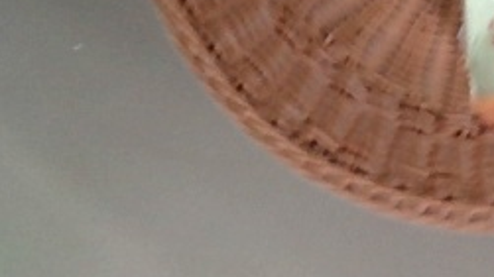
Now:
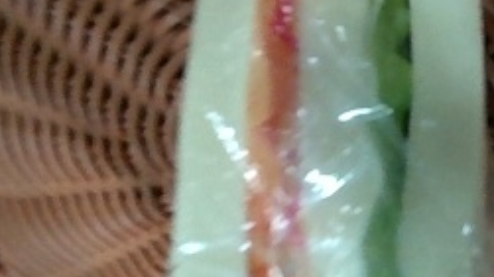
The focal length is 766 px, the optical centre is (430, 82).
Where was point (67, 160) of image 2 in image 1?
out of view
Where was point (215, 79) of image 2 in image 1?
out of view
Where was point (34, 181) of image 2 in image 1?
out of view
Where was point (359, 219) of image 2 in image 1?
out of view
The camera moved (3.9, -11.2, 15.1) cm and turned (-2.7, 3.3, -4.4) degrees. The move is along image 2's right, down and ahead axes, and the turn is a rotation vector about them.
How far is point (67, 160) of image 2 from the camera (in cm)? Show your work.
Same point in image 1: out of view, so can't triangulate
Estimated depth ≈ 19.9 cm
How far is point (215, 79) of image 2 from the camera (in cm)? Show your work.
Same point in image 1: out of view, so can't triangulate
Estimated depth ≈ 12.6 cm
